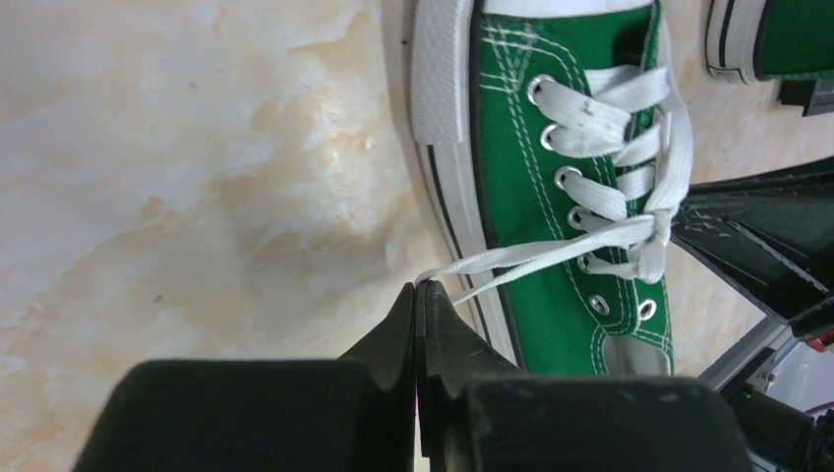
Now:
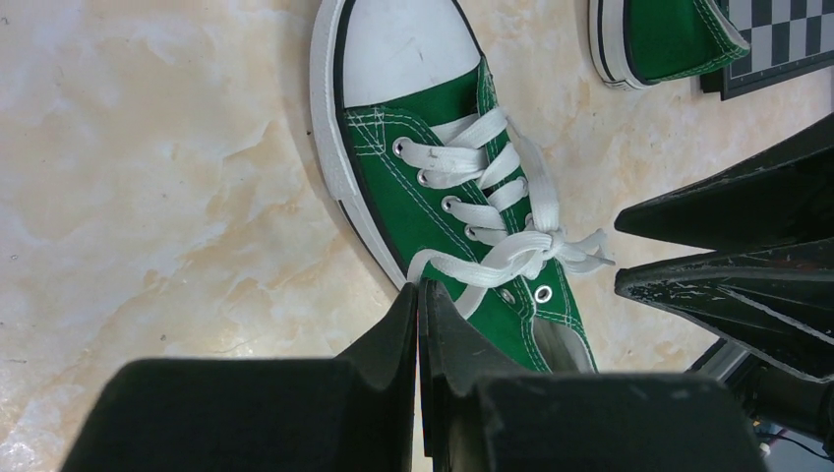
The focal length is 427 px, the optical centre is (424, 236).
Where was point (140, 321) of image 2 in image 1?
[127, 270]
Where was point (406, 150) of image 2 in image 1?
[549, 95]
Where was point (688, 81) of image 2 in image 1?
[773, 87]
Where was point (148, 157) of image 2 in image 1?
[176, 18]
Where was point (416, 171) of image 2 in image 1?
[544, 126]
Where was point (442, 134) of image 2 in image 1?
[592, 83]
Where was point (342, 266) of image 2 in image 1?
[406, 234]
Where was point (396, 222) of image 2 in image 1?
[502, 190]
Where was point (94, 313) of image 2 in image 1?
[57, 249]
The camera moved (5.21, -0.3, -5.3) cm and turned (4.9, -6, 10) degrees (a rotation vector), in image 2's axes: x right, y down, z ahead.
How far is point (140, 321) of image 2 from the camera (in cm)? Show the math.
Same point in image 1: (127, 270)
Lens distortion: small
Corrected for the turn = (127, 270) rotated by (-4.9, 6, -10) degrees = (198, 349)
Shift in x = 198 - 140 = 58 px
Pixels from centre = 198 - 424 = -226 px
Depth = (focal length × move right - pixels from centre × move ahead) / shift = (427 × 5.21 - (-226) × (-5.3)) / 58 = (2224.67 - 1197.8) / 58 = 1026.87 / 58 = 17.7 cm
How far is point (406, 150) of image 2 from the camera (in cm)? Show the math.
Same point in image 1: (549, 95)
Lens distortion: small
Corrected for the turn = (549, 95) rotated by (-4.9, 6, -10) degrees = (571, 107)
Shift in x = 571 - 406 = 165 px
Pixels from centre = 571 - 424 = 147 px
Depth = (focal length × move right - pixels from centre × move ahead) / shift = (427 × 5.21 - 147 × (-5.3)) / 165 = (2224.67 - (-779.1)) / 165 = 3003.77 / 165 = 18.2 cm
